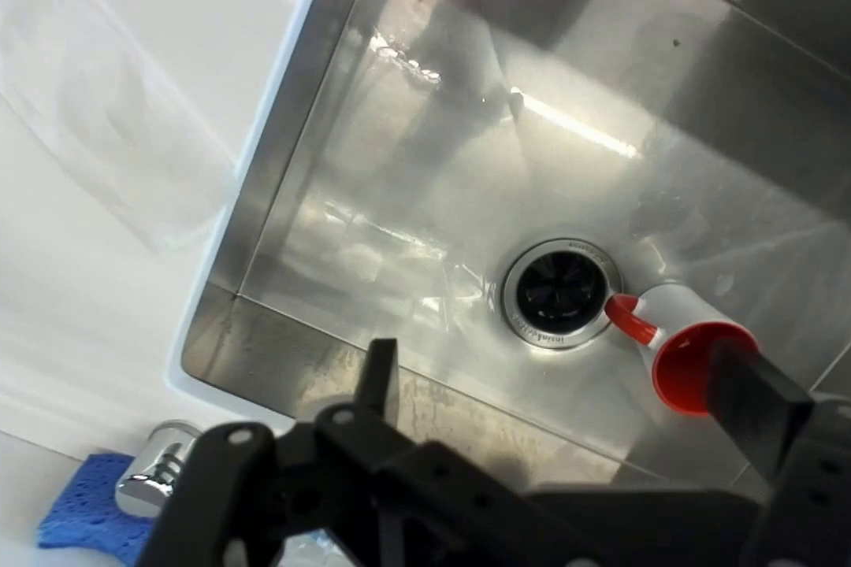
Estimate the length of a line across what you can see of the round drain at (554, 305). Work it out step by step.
Physical span ≈ 11.6 cm
Edge pixels: (539, 345), (580, 241)
Span in pixels = √((580 − 539)² + (345 − 241)²) = 112 px
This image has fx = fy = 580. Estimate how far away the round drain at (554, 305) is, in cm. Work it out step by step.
Distance from the camera = focal length × physical span / span in pixels = 580 × 11.6 / 112 = 60.1 cm
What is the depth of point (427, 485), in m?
0.088
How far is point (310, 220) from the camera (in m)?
0.534
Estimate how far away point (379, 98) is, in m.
0.495
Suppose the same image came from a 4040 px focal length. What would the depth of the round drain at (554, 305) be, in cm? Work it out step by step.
Distance from the camera = focal length × physical span / span in pixels = 4040 × 11.6 / 112 = 418.4 cm
